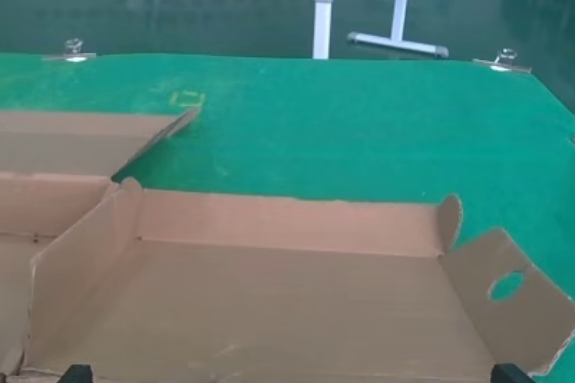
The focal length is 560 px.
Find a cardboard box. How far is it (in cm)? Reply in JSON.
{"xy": [261, 337], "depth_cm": 31.5}
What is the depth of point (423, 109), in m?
0.659
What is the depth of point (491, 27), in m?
3.073
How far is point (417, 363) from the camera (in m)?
0.295
